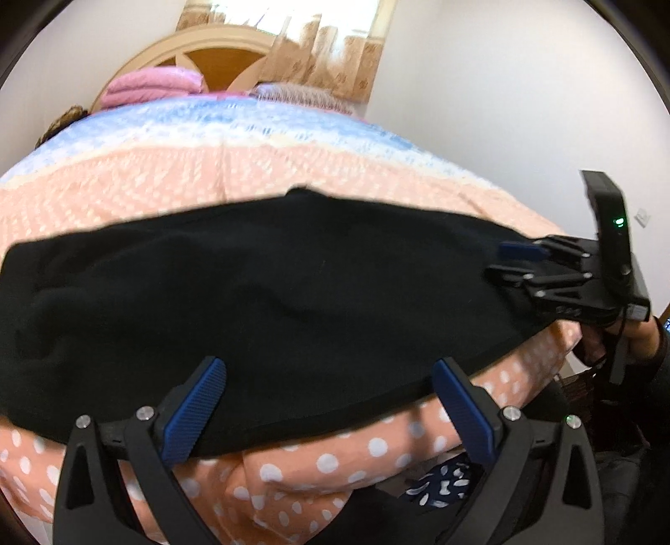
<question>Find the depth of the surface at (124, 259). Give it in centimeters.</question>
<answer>11.1 centimeters</answer>
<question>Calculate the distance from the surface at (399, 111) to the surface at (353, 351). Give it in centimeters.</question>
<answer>234.1 centimeters</answer>
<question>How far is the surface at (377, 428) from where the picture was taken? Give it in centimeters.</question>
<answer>10.7 centimeters</answer>
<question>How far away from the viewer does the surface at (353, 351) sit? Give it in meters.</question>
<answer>0.122 meters</answer>
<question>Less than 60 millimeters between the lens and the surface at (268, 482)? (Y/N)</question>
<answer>N</answer>
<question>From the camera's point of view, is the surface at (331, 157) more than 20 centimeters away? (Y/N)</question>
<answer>Y</answer>
